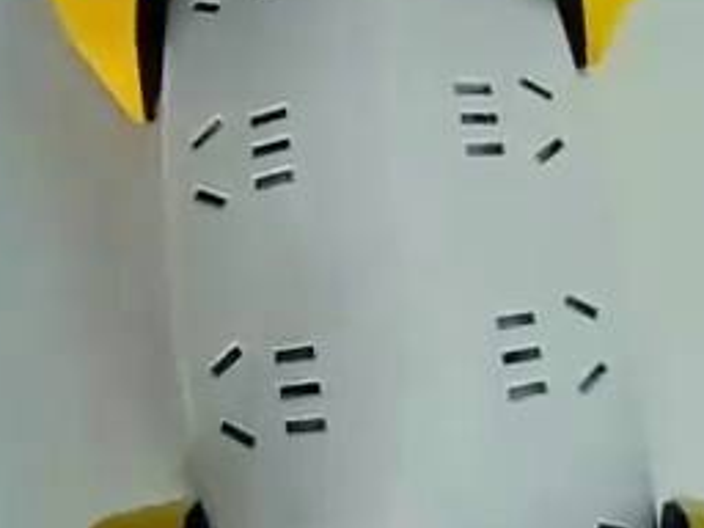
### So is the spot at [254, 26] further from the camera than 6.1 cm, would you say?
Yep.

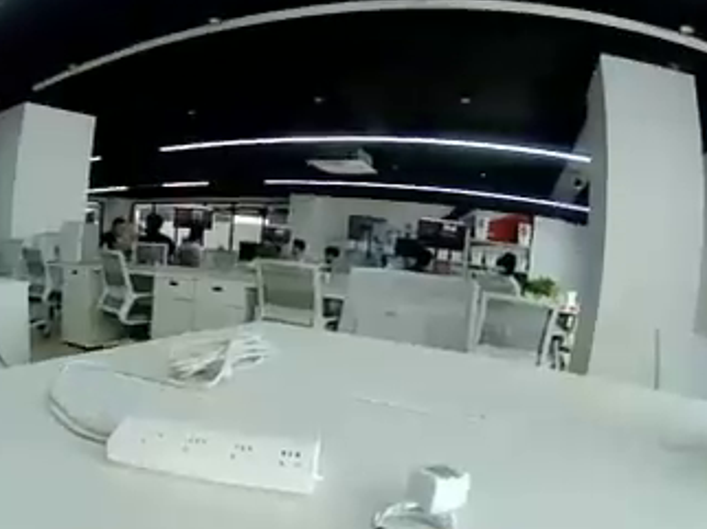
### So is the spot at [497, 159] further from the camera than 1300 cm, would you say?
Nope.

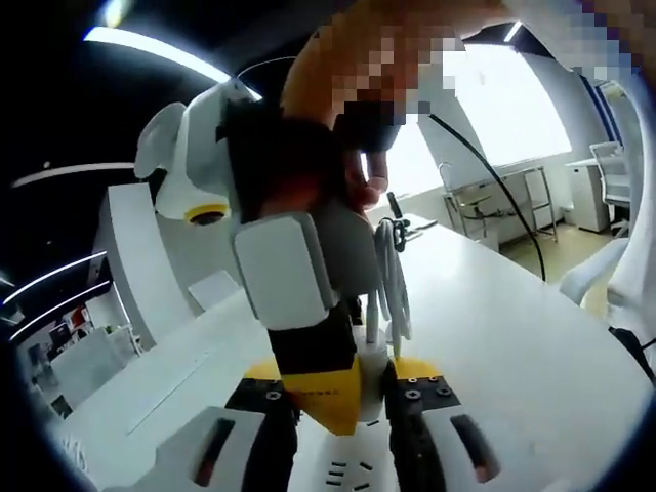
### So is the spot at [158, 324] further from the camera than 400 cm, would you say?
Nope.

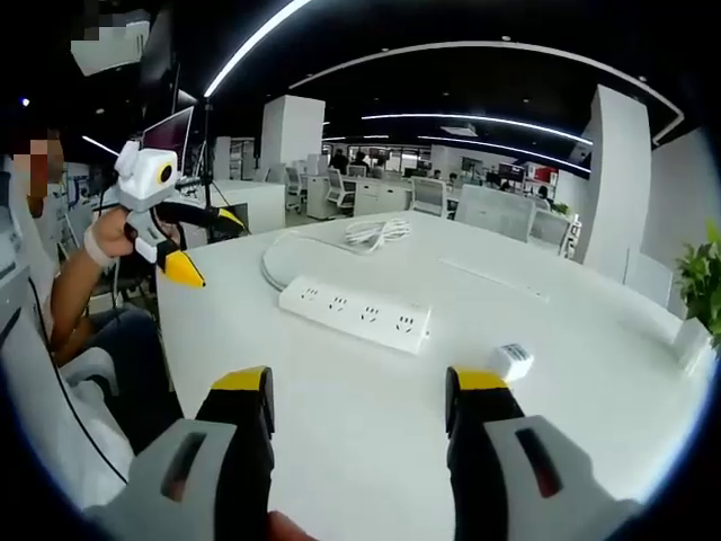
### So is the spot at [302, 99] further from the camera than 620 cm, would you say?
Nope.

